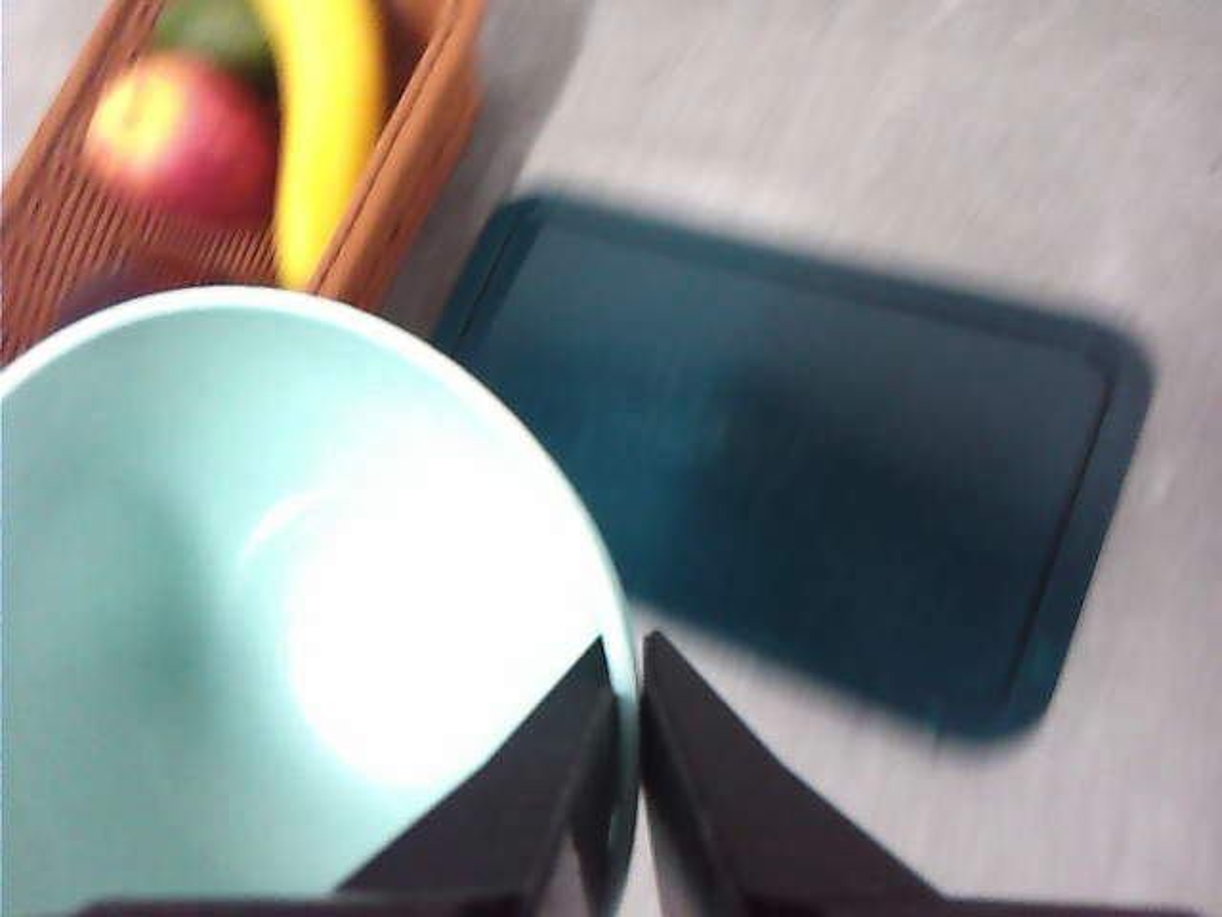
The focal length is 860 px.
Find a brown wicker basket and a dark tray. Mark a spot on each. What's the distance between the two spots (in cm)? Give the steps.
Brown wicker basket: pixel (65, 230), depth: about 39.5 cm
Dark tray: pixel (854, 469), depth: about 31.2 cm
Difference in the image plane: about 35.6 cm
Depth difference = 39.5 - 31.2 = 8.3 cm
Distance = sqrt(difference in the image plane^2 + depth difference^2) = sqrt(35.6^2 + 8.3^2) = 36.6 cm
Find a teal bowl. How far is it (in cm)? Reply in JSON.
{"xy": [302, 574], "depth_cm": 17.2}
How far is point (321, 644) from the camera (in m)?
0.172
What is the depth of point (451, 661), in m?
0.167
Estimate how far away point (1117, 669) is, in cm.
27.6
